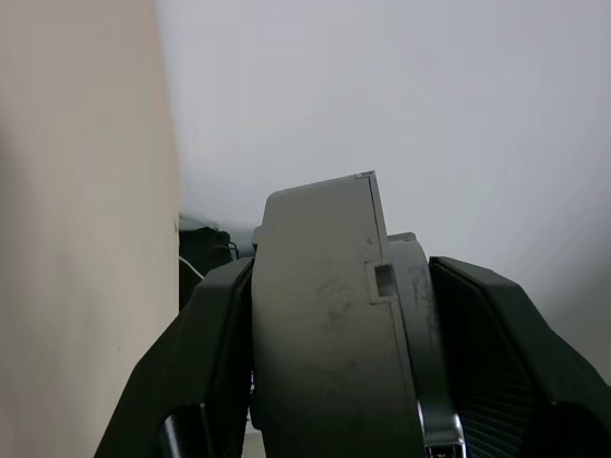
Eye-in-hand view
Operator: Depth estimate for the point at <248, 412>, please.
[A] 0.171m
[B] 0.080m
[C] 0.037m
Robot: [B]
Operator: distance from camera to the point at <507, 333>?
[A] 0.064m
[B] 0.108m
[C] 0.038m
Robot: [A]
Operator: The point at <355, 308> is how far from the camera?
[A] 0.111m
[B] 0.078m
Robot: [B]
Operator: At what distance from the camera does the point at <312, 356> appear?
[A] 0.075m
[B] 0.145m
Robot: [A]
